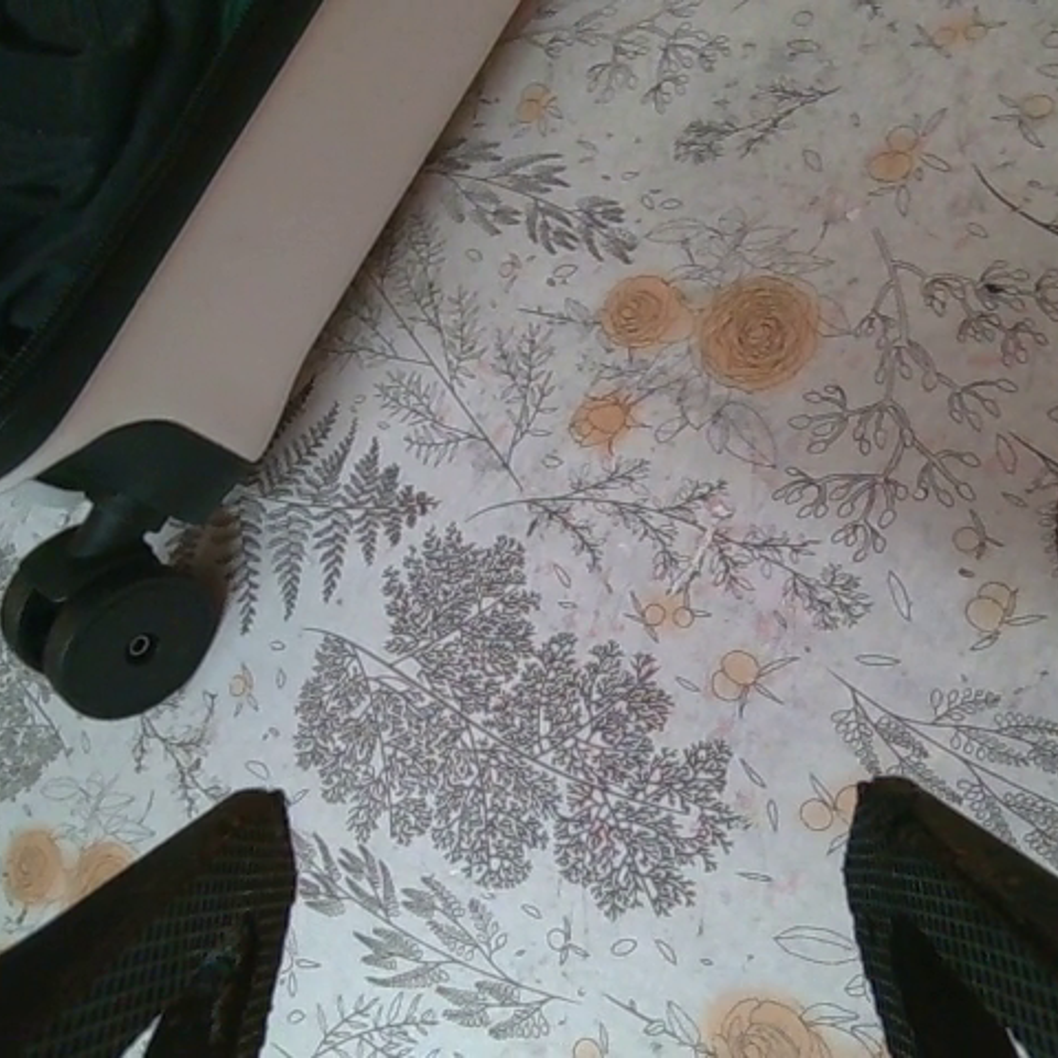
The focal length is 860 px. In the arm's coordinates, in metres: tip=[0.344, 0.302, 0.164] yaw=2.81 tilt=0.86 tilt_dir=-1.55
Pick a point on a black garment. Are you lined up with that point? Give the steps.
Black garment: at (12, 122)
Going straight down, the gripper lands at: (781, 820)
Offset right in the picture ~ -0.173 m
Offset up in the picture ~ 0.187 m
Picture right, in the arm's axes = (cos(yaw), sin(yaw)) = (cos(2.81), sin(2.81)) = (-0.946, 0.326)
Picture up, in the arm's axes = (-sin(yaw), cos(yaw)) = (-0.326, -0.946)
Move = offset right * picture right + offset up * picture up = -0.173 * (-0.946, 0.326) + 0.187 * (-0.326, -0.946) = (0.103, -0.233) m
Goal = tip + move = (0.344, 0.302) + (0.103, -0.233) = (0.447, 0.069) m
Distance to move = sqrt(0.103**2 + (-0.233)**2) = 0.255 m
Lined up (within 0.02 m)? 0.255 >= 0.02, so no
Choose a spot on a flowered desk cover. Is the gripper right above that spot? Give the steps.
Flowered desk cover: at (765, 441)
Going straight down, the gripper lands at: (781, 820)
Offset right in the picture ~ 0.006 m
Offset up in the picture ~ 0.108 m
Picture right, in the arm's axes = (cos(yaw), sin(yaw)) = (cos(2.81), sin(2.81)) = (-0.946, 0.326)
Picture up, in the arm's axes = (-sin(yaw), cos(yaw)) = (-0.326, -0.946)
Move = offset right * picture right + offset up * picture up = 0.006 * (-0.946, 0.326) + 0.108 * (-0.326, -0.946) = (-0.041, -0.100) m
Goal = tip + move = (0.344, 0.302) + (-0.041, -0.100) = (0.303, 0.202) m
Distance to move = sqrt((-0.041)**2 + (-0.100)**2) = 0.108 m
Lined up (within 0.02 m)? 0.108 >= 0.02, so no
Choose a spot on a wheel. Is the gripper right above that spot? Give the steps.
Wheel: at (131, 638)
Going straight down, the gripper lands at: (781, 820)
Offset right in the picture ~ -0.205 m
Offset up in the picture ~ 0.061 m
Picture right, in the arm's axes = (cos(yaw), sin(yaw)) = (cos(2.81), sin(2.81)) = (-0.946, 0.326)
Picture up, in the arm's axes = (-sin(yaw), cos(yaw)) = (-0.326, -0.946)
Move = offset right * picture right + offset up * picture up = -0.205 * (-0.946, 0.326) + 0.061 * (-0.326, -0.946) = (0.174, -0.125) m
Goal = tip + move = (0.344, 0.302) + (0.174, -0.125) = (0.518, 0.177) m
Distance to move = sqrt(0.174**2 + (-0.125)**2) = 0.214 m
Lined up (within 0.02 m)? 0.214 >= 0.02, so no
